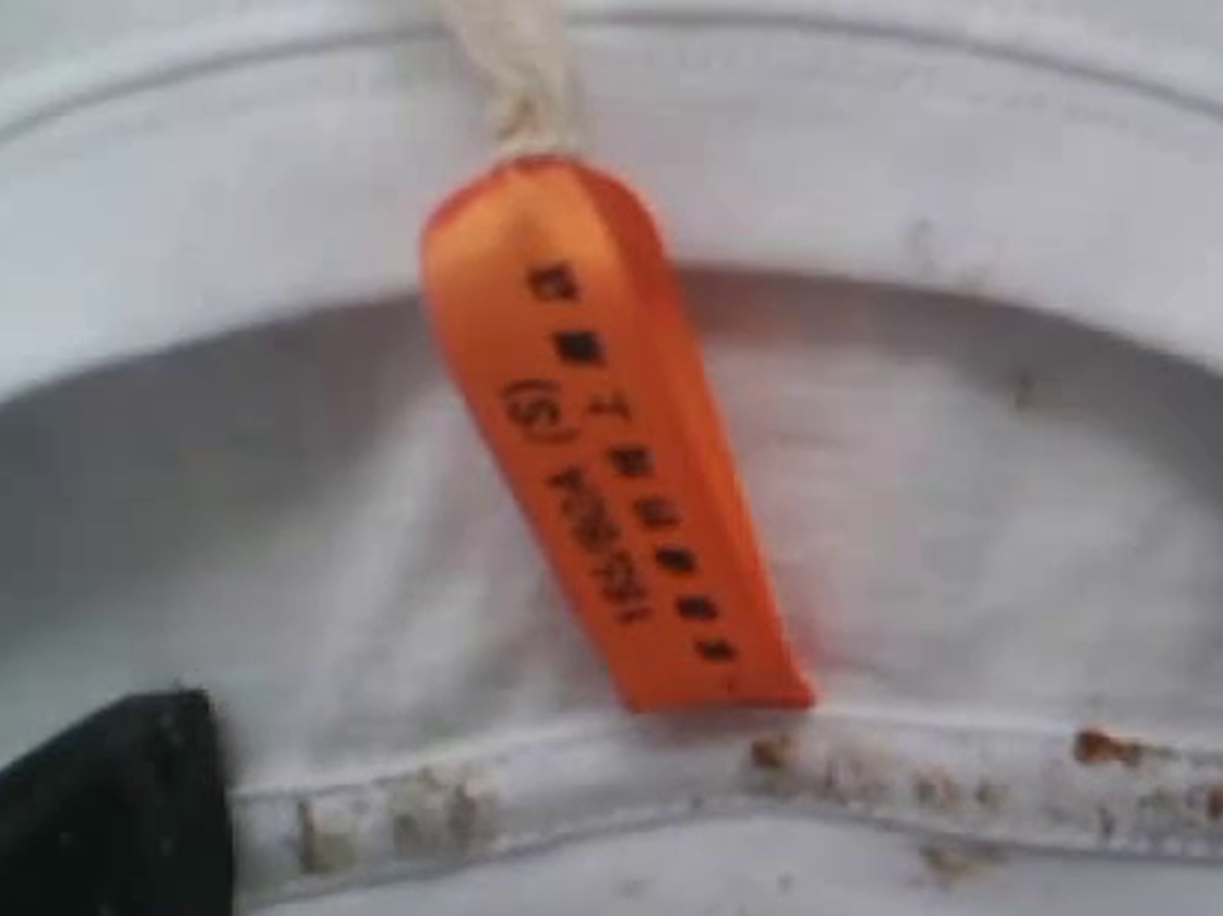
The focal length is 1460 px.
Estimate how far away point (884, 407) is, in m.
0.113
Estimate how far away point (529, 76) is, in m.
0.102
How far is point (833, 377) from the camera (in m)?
0.112
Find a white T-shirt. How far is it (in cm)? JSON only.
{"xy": [1200, 177], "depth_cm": 10.6}
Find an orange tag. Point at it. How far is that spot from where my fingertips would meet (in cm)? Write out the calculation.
Where the fingertips would meet: at (813, 800), depth ≈ 12.0 cm
Orange tag: at (556, 317), depth ≈ 9.3 cm
Ahead = object depth - fingertip depth = 9.3 - 12.0 = -2.7 cm
Right of the fingertips ≈ -1.7 cm
Down from the fingertips ≈ -3.8 cm
Total distance = √(ahead² + right² + down²) = √((-2.7)² + (-1.7)² + (-3.8)²) = 5.0 cm
